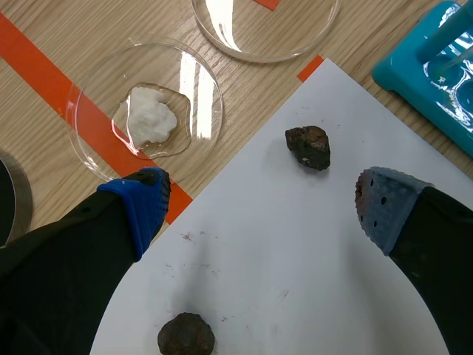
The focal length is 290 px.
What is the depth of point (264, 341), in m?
0.159
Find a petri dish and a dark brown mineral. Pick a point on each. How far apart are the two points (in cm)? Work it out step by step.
Petri dish: at (252, 32), depth ≈ 17.8 cm
Dark brown mineral: at (186, 336), depth ≈ 14.4 cm
Difference across the image ≈ 17.2 cm
Depth difference = 17.8 − 14.4 = 3.4 cm
Total distance = √(difference across the image² + depth difference²) = √(17.2² + 3.4²) = 17.5 cm
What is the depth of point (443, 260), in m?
0.077
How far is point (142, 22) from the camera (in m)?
0.182
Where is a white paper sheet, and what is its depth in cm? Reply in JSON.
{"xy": [270, 255], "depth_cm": 16.4}
